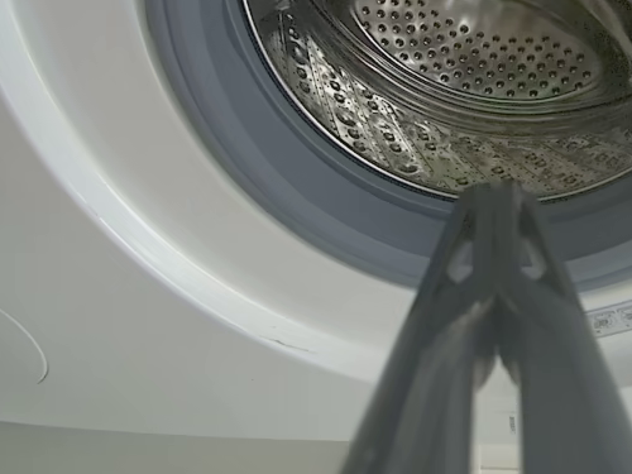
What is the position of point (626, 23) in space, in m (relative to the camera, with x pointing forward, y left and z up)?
(0.602, -0.327, 0.230)

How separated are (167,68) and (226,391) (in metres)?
0.241

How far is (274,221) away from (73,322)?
6.69 inches

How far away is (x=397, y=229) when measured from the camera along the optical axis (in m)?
0.400

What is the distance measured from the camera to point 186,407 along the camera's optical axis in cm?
52.1

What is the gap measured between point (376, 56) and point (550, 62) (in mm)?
202

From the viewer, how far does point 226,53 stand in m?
0.370

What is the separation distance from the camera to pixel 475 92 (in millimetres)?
713

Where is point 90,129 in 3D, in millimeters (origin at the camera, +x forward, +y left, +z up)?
(395, 122, 62)

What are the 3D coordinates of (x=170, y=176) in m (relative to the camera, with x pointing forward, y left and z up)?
(0.404, 0.082, 0.036)

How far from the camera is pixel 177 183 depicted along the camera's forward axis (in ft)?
1.328

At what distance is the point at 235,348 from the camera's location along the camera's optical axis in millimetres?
456

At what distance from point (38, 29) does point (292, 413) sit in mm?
294

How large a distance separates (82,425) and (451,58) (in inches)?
19.33

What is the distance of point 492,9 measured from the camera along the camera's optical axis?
64.4 centimetres

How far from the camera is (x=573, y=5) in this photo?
61.1cm

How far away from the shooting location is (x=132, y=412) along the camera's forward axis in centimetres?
54.8

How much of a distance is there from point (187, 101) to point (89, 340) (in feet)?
0.692
